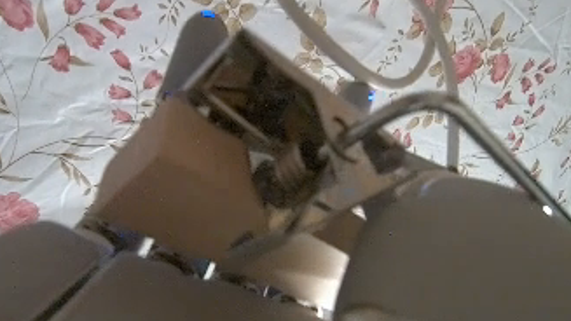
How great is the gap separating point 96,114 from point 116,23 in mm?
91

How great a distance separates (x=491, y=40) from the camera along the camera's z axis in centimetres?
58.0

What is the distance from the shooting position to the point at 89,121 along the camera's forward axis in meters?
0.40

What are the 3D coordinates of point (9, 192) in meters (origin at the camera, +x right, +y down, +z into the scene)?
(-0.308, 0.033, 0.393)

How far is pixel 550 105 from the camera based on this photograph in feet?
2.31

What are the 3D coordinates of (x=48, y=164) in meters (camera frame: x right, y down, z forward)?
(-0.264, 0.004, 0.398)

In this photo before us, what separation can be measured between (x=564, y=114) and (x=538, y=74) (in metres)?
0.13

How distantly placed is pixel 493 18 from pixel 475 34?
0.03 m

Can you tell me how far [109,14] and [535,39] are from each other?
575mm

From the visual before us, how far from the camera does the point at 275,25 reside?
0.43 m

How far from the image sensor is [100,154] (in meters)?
0.42

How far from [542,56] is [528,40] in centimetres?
4.8

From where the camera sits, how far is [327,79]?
49.6 cm

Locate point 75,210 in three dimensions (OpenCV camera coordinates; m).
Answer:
(-0.255, 0.056, 0.436)

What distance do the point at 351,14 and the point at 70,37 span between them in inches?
11.97

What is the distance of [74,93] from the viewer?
376mm

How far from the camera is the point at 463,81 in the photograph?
596 mm

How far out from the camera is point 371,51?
50.5 centimetres
